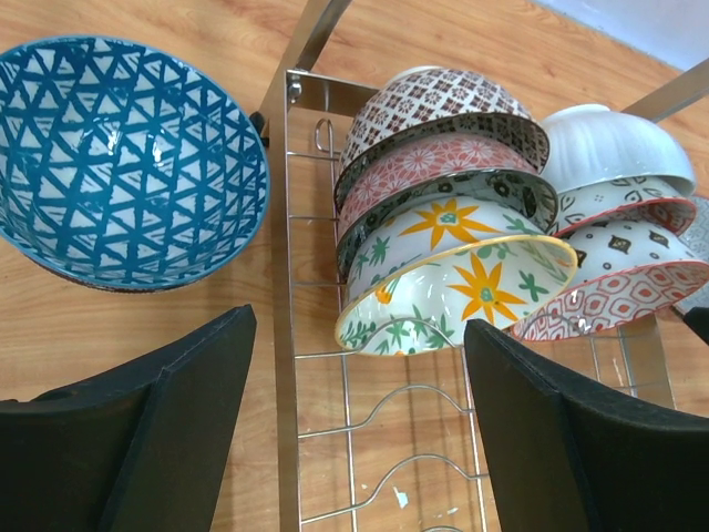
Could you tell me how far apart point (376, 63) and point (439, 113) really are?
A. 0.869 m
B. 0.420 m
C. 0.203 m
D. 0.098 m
C. 0.203 m
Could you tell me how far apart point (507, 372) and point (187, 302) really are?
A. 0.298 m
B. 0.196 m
B. 0.196 m
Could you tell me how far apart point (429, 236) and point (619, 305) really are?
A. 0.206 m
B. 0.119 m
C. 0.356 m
A. 0.206 m
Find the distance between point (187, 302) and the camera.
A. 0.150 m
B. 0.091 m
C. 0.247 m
C. 0.247 m
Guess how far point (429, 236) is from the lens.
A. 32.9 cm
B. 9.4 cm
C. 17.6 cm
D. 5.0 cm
C. 17.6 cm
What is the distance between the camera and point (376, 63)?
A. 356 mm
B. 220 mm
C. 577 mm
A. 356 mm
